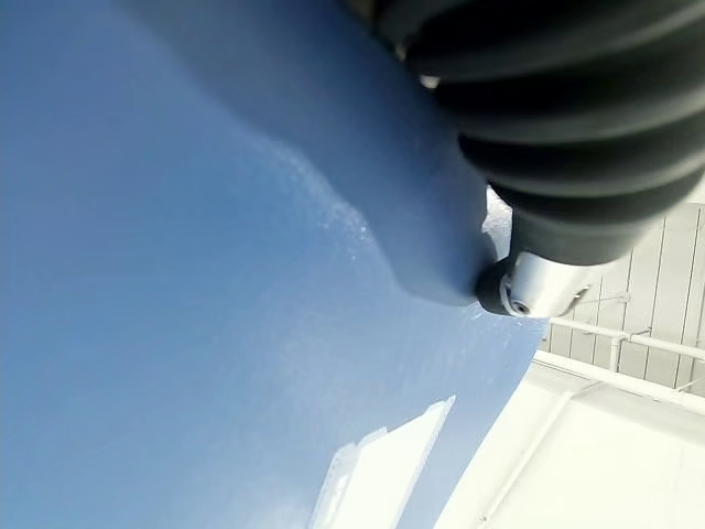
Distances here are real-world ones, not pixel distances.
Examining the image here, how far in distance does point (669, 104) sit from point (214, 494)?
0.364ft

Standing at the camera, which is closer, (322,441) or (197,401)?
(197,401)

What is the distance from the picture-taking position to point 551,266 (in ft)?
0.260

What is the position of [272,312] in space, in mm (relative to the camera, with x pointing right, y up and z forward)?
(-19, -6, 74)

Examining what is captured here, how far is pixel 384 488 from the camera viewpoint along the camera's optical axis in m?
0.126

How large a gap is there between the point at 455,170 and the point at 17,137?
77mm

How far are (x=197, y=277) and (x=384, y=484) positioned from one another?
0.341 ft

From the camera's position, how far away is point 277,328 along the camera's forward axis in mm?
76

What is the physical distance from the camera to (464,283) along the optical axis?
0.105 metres

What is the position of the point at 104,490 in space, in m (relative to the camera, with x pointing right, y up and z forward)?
(-0.050, -0.040, 0.067)

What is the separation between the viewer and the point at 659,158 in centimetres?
4.9

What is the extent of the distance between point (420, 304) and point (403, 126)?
0.159 ft

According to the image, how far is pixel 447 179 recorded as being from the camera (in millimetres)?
83

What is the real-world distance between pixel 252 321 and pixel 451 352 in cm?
7.2

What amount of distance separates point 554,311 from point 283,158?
76mm

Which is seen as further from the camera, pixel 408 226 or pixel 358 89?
pixel 408 226

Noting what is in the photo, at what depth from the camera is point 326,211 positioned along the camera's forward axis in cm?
7.1

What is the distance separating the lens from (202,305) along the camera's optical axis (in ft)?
0.210

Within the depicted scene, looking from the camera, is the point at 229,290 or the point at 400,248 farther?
the point at 400,248

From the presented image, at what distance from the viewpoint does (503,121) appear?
0.056m

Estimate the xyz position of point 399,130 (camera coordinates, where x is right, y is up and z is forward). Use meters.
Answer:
(0.008, 0.032, 0.071)
